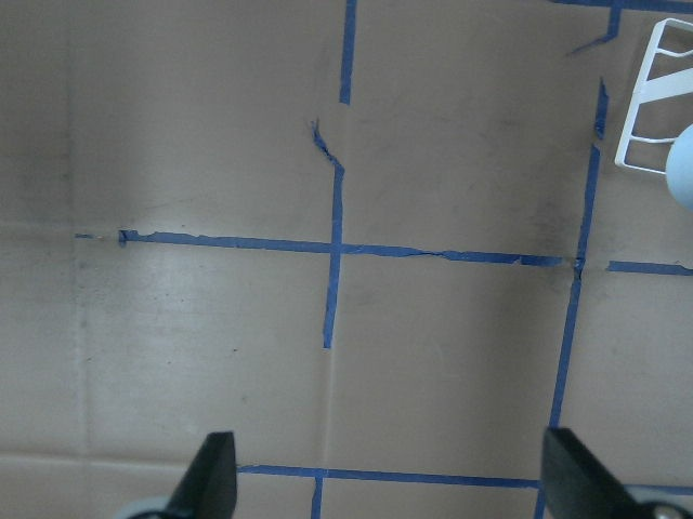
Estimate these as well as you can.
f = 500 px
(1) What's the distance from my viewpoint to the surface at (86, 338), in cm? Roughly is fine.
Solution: approx. 49 centimeters
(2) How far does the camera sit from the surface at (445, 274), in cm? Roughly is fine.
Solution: approx. 49 centimeters
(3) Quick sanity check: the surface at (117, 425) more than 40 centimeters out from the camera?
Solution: yes
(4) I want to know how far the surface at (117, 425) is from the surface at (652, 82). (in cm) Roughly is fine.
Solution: approx. 61 centimeters
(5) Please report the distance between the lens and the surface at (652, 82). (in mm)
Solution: approx. 444 millimeters
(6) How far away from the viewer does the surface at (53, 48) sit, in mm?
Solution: approx. 448 millimeters
